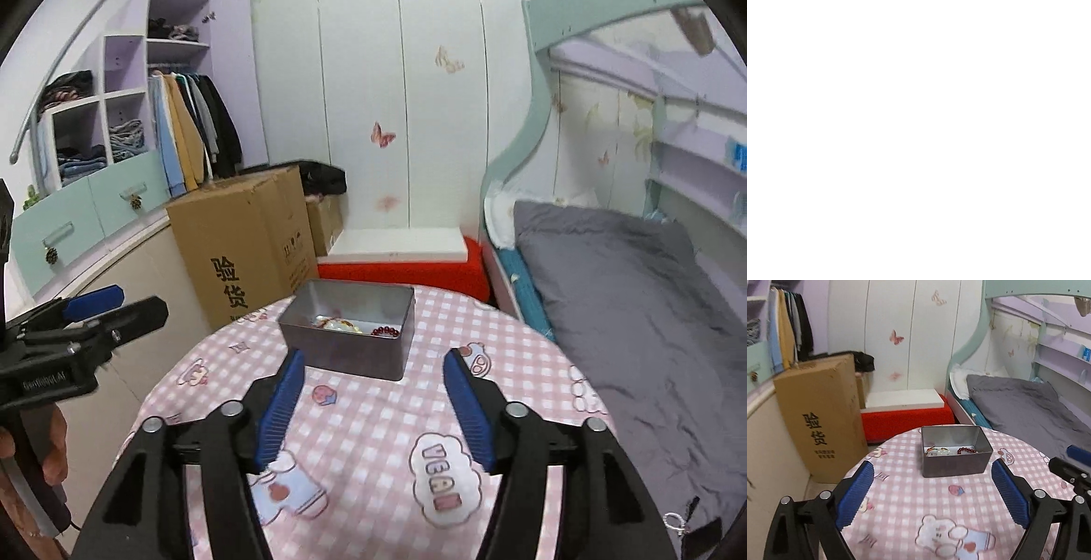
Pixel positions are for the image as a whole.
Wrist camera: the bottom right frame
> Looking at this photo, is the tall cardboard box at (819, 423) or the spot at (945, 472) farther from where the picture was taken?
A) the tall cardboard box at (819, 423) B) the spot at (945, 472)
A) the tall cardboard box at (819, 423)
> please estimate depth for the grey metal tin at (954, 465)
A) 11.9 in B) 20.3 in
A) 11.9 in
> Tell me: the spot at (1008, 521) or the spot at (920, 334), which is nearer the camera?
A) the spot at (1008, 521) B) the spot at (920, 334)
A) the spot at (1008, 521)
> At what distance from the camera does the spot at (1005, 310) appear?
A) 45.3 in B) 81.9 in
A) 45.3 in
